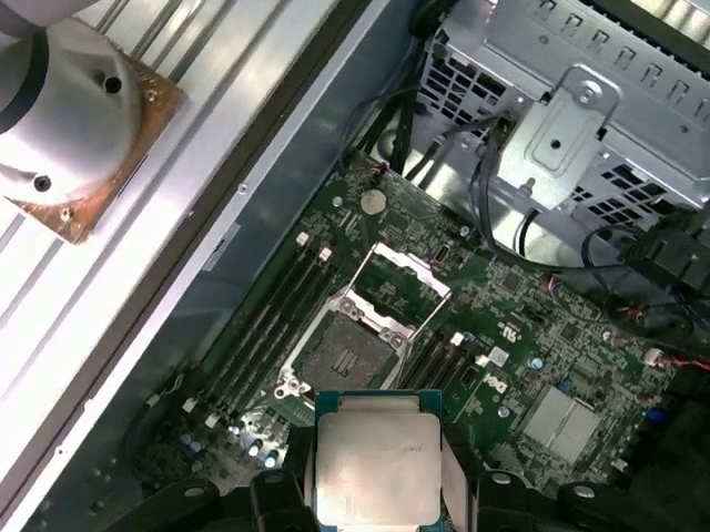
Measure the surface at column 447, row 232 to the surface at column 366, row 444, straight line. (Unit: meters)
~0.223 meters.
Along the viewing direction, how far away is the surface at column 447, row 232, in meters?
~0.343 meters.
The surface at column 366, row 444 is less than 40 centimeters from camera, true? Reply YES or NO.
YES.
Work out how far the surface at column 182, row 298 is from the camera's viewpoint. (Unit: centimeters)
~19.3 centimeters.
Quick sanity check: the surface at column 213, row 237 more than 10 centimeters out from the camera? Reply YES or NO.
YES.
